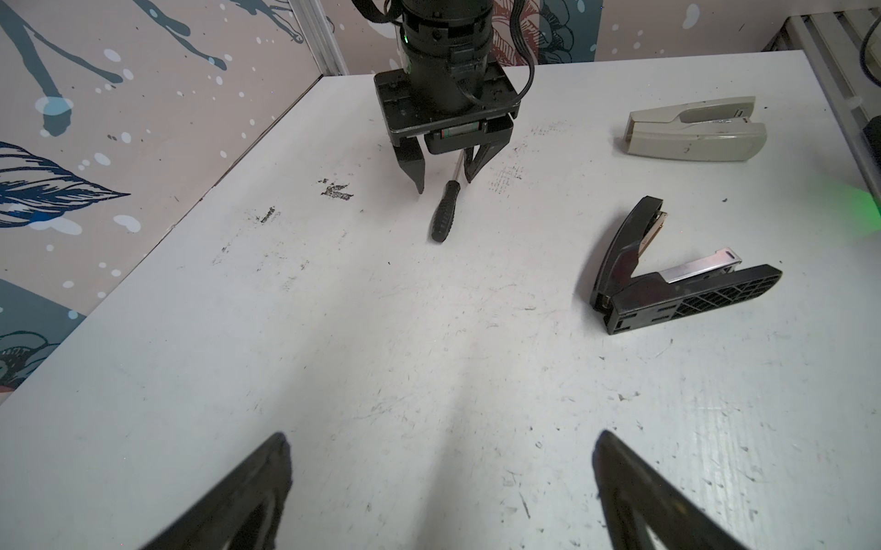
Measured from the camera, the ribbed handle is thirty centimetres away.
